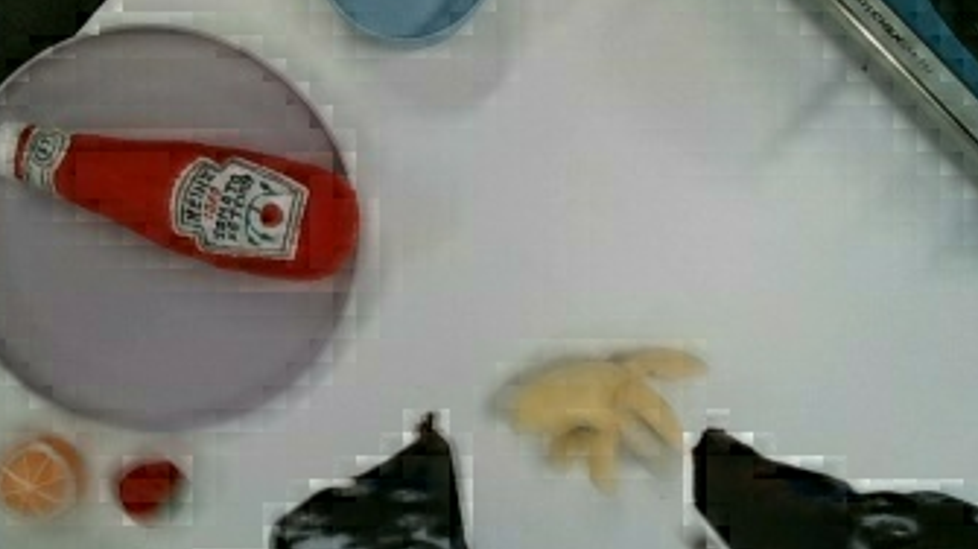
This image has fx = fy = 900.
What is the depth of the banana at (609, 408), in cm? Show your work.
Physical span ≈ 11.4 cm
Endpoints: (547, 450), (691, 356)
Apparent span = √((691 − 547)² + (450 − 356)²) = 172 px
Depth = focal length × physical span ÷ apparent span = 900 × 11.4 ÷ 172 = 59.7 cm
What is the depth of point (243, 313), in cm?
58.5
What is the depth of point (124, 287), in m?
0.586
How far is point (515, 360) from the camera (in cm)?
59.1
